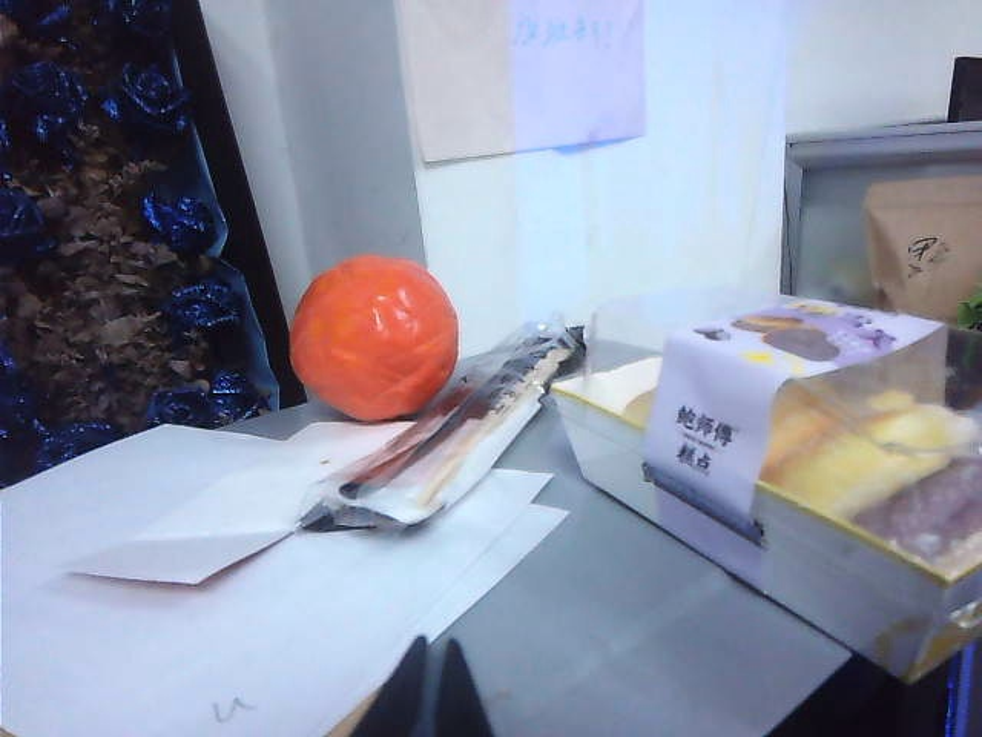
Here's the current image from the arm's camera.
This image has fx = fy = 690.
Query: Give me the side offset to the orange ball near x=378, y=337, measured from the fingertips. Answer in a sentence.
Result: The side-to-side move that centers the gripper on the orange ball near x=378, y=337 is 4.6 centimeters to the left.
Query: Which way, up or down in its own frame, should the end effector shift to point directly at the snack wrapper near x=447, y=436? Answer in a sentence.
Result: To aim directly at the snack wrapper near x=447, y=436, the end effector must shift, in its own frame, down.
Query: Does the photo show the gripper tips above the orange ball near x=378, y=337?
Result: No.
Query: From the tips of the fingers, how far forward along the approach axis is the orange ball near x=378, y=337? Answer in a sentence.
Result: Moving straight along its axis, the tool tip reaches the level of the orange ball near x=378, y=337 after 19.8 centimeters.
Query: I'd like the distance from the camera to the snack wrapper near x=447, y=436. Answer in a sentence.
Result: In camera coordinates, the snack wrapper near x=447, y=436 has a depth of 27.9 centimeters.
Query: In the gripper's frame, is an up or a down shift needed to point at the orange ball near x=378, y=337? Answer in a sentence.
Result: To aim directly at the orange ball near x=378, y=337, the end effector must shift, in its own frame, down.
